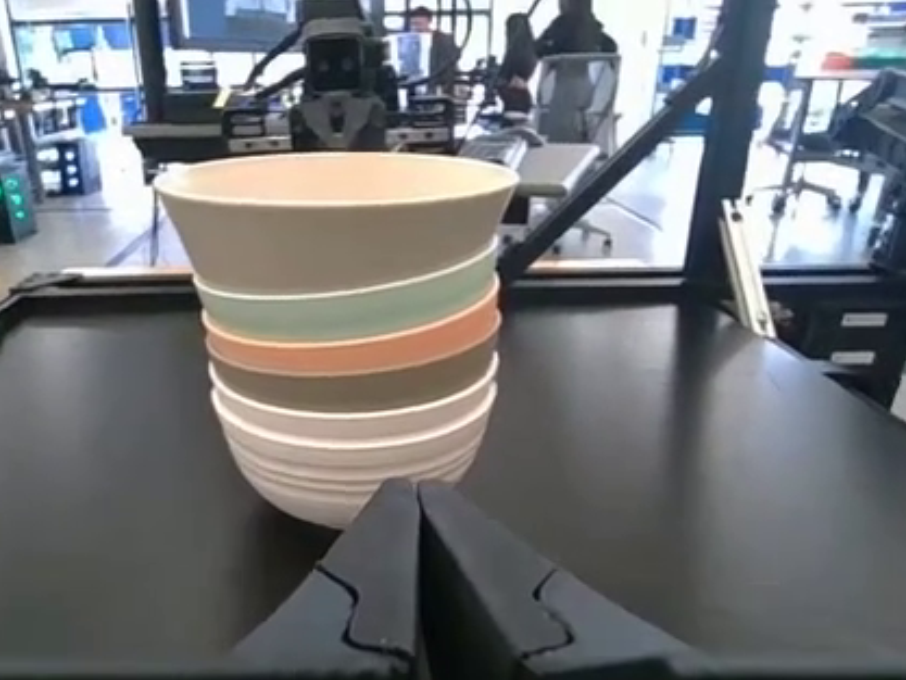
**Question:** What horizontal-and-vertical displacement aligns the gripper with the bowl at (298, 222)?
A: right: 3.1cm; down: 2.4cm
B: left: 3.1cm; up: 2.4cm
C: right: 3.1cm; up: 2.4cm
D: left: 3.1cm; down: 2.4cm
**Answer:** B

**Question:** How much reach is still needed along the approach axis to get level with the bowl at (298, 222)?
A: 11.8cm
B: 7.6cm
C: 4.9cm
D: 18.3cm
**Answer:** D

